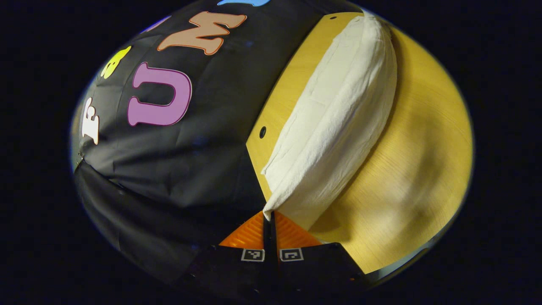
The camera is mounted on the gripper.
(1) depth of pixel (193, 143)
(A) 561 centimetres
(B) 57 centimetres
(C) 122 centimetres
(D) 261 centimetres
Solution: (B) 57 centimetres
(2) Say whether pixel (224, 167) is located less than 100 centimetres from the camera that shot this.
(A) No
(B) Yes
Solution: (B) Yes
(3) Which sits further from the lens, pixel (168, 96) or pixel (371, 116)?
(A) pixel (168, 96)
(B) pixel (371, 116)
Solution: (A) pixel (168, 96)
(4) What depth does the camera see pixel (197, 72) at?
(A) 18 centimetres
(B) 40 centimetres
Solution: (B) 40 centimetres
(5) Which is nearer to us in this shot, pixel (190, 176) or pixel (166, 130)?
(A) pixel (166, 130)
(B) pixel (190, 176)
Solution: (A) pixel (166, 130)
